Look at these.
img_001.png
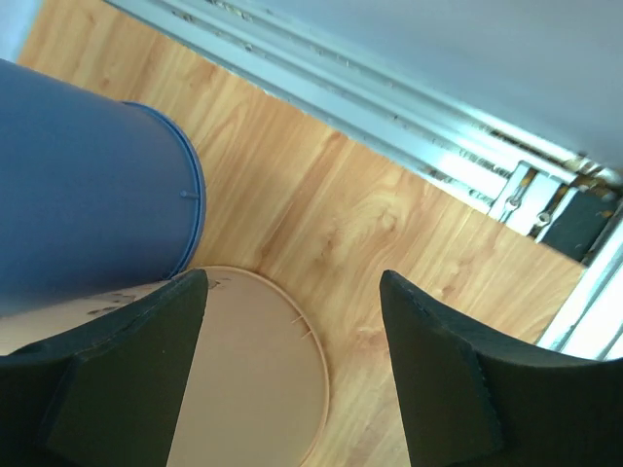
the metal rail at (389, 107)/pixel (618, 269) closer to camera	pixel (618, 269)
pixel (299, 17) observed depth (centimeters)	40.6
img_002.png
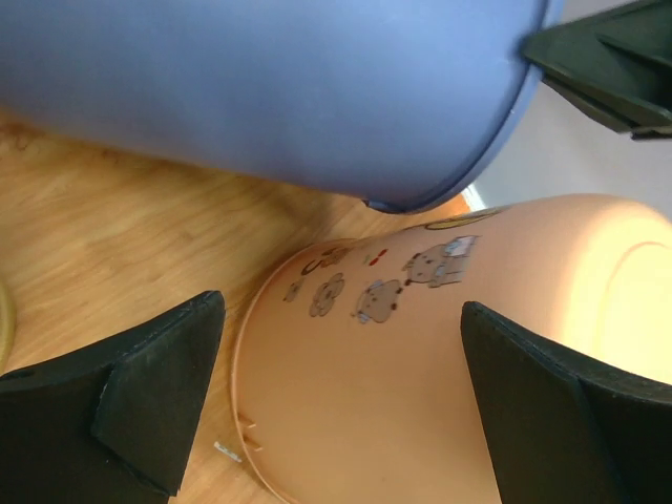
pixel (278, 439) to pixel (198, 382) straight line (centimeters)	15.1
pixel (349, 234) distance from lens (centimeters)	39.8
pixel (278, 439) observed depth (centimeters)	25.7
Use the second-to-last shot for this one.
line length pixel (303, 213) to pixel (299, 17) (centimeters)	21.4
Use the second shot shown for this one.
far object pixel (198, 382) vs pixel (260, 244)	pixel (260, 244)
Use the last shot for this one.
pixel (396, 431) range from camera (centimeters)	18.2
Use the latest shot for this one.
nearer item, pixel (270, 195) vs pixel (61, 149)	pixel (61, 149)
